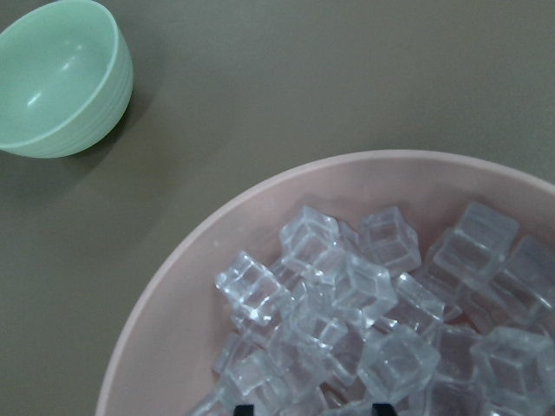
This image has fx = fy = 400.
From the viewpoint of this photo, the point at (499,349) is 14.8 centimetres away.
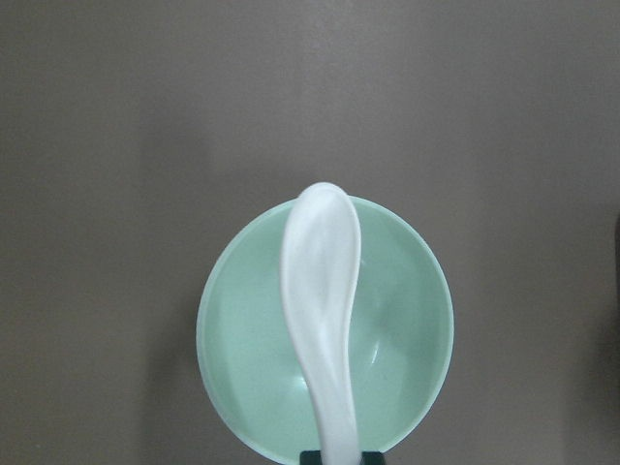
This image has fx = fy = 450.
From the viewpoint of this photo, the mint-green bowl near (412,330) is 25.5 centimetres away.
